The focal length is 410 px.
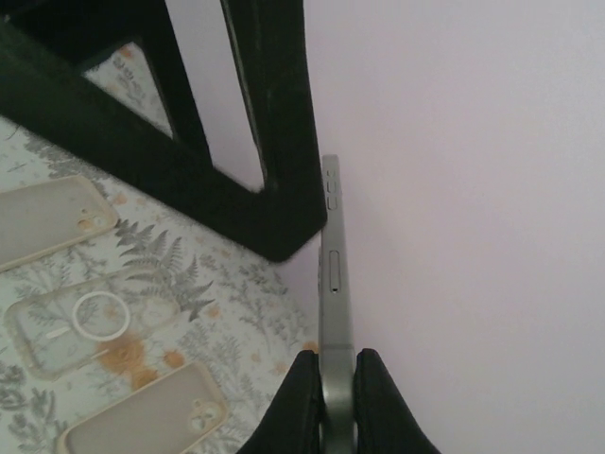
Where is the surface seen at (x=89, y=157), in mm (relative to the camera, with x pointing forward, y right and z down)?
(59, -30, -10)

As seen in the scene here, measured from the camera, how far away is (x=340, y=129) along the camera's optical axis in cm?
52.8

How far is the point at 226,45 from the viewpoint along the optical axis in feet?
1.966

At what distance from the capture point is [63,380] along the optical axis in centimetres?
37.9

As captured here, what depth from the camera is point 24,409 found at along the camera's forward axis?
1.148ft

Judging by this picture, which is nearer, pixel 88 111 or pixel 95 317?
pixel 88 111

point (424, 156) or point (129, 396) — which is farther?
point (424, 156)

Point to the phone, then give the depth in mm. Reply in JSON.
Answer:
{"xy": [334, 284], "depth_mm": 108}

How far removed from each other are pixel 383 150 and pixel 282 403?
18.29 inches

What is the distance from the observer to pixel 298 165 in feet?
0.251

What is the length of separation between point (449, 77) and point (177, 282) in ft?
1.313

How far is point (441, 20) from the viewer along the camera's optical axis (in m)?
0.430

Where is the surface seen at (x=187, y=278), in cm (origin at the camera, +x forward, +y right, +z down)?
(52.3, -14.3, 6.5)

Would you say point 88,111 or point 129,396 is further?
point 129,396

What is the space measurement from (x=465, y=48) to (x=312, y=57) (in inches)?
7.66

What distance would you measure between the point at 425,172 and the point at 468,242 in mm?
98

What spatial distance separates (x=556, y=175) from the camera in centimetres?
40.2

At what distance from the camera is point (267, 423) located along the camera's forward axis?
0.206ft
